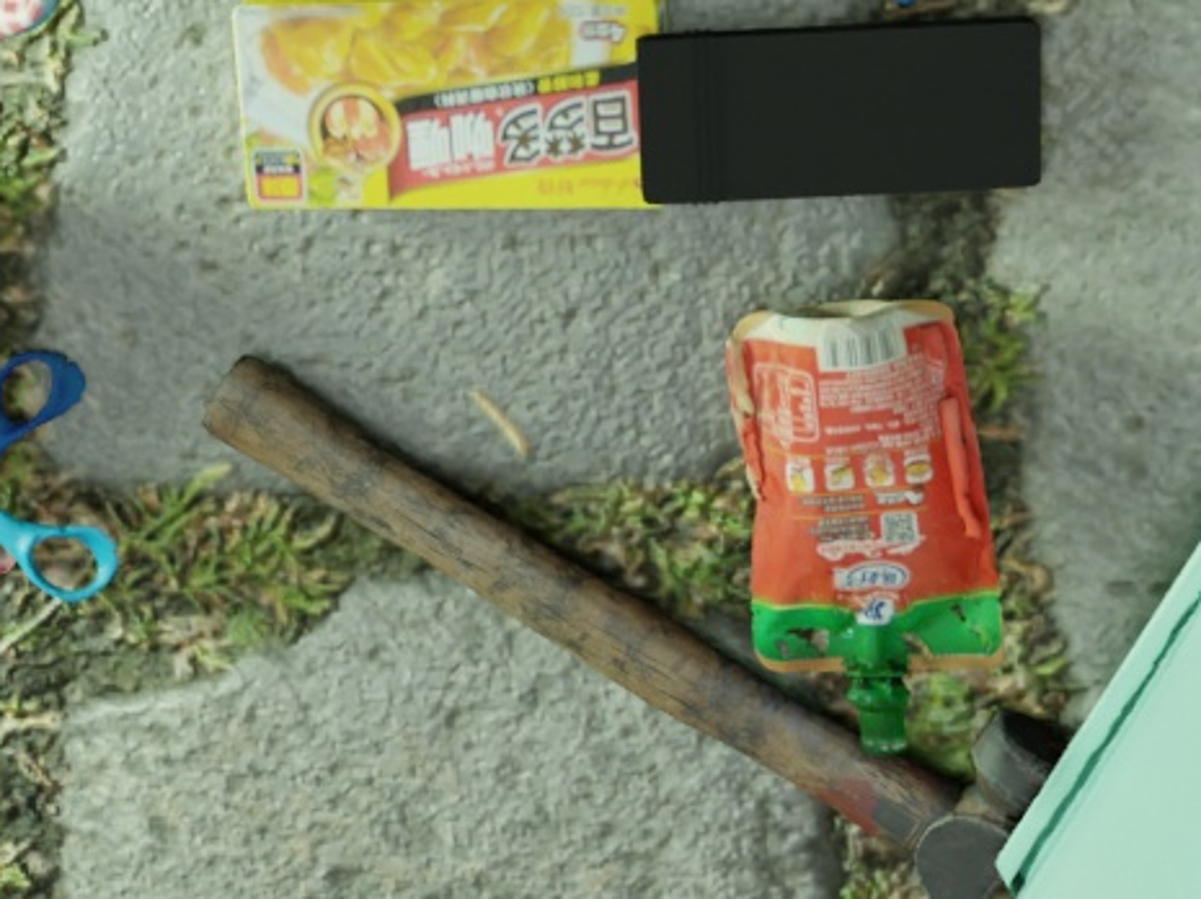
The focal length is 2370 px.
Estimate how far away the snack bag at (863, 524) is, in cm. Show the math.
Endpoints: (843, 301), (888, 753)
Actual size ≈ 15.5 cm
Apparent size = √((888 - 843)² + (753 - 301)²) = 454 px
Depth = focal length × actual size / apparent size = 2370 × 15.5 / 454 = 80.9 cm
